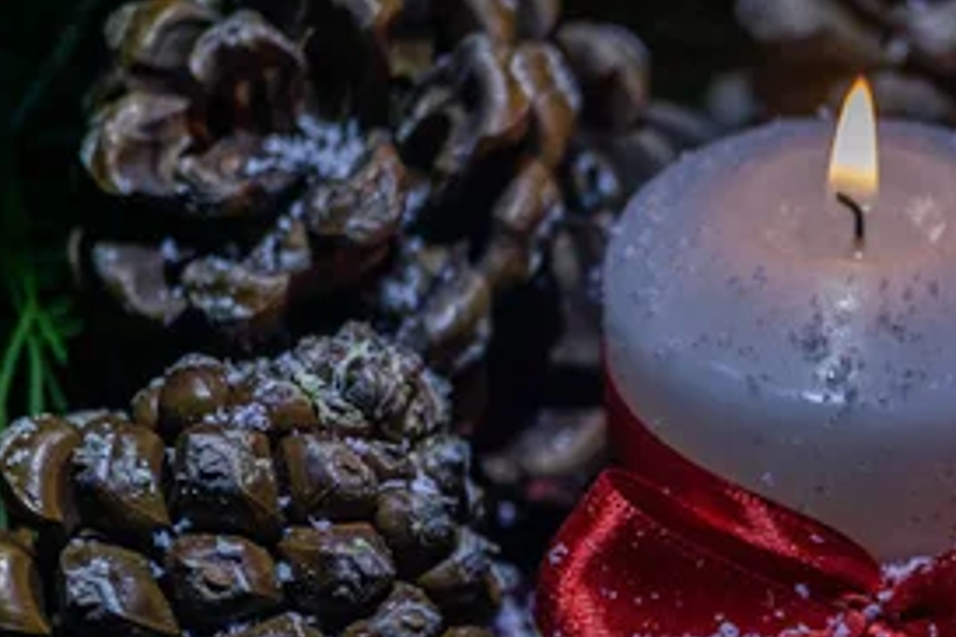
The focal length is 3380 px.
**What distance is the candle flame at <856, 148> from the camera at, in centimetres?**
36.5

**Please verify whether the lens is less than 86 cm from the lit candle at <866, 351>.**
yep

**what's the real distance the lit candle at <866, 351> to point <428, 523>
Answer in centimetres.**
4.9

